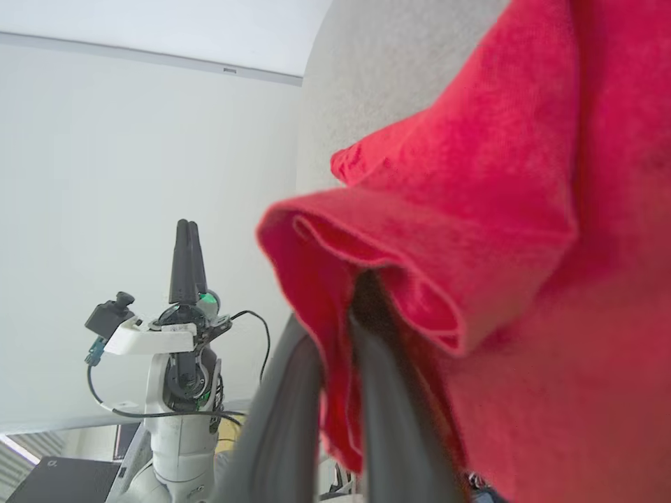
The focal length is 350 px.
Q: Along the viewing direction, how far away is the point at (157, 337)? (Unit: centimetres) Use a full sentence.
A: The point at (157, 337) appears at a camera distance of 32.6 centimetres.
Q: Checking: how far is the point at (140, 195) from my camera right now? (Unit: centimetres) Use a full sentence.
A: In this image, the depth of the point at (140, 195) is roughly 80.6 centimetres.
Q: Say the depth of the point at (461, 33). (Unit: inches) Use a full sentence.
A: In camera coordinates, the point at (461, 33) has a depth of 8.2 inches.
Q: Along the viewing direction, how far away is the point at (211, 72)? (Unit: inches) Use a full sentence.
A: Relative to the camera, the point at (211, 72) sits at a depth of 37.8 inches.
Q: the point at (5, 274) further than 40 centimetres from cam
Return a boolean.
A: true
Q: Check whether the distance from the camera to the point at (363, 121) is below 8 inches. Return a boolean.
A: false
